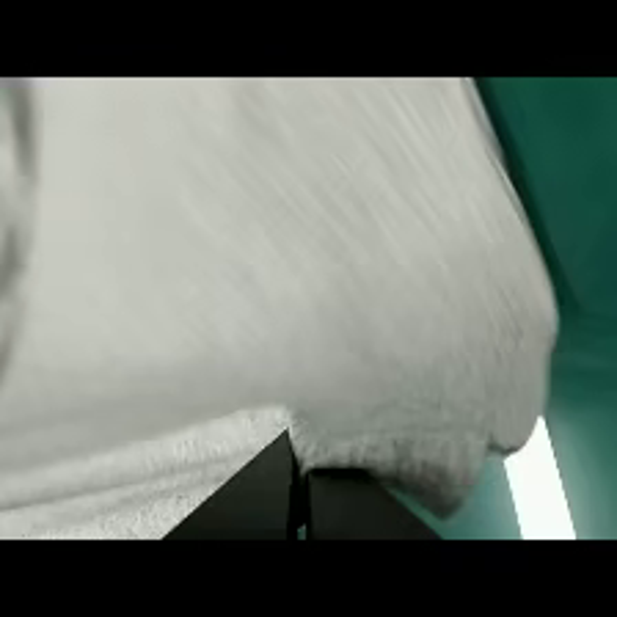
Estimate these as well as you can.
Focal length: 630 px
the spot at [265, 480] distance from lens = 15.4 centimeters
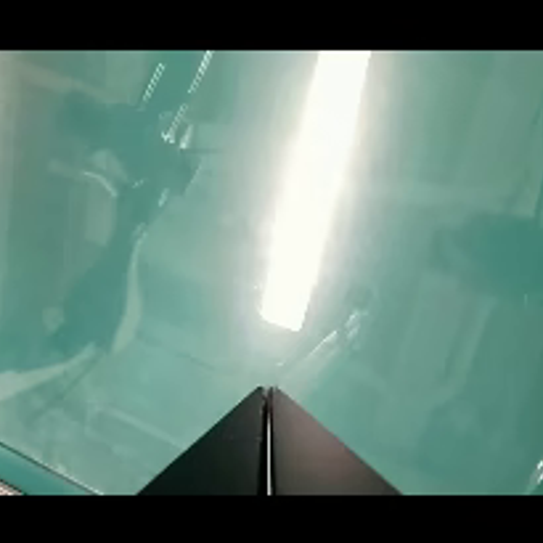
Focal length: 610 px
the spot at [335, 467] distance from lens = 13.5 centimeters
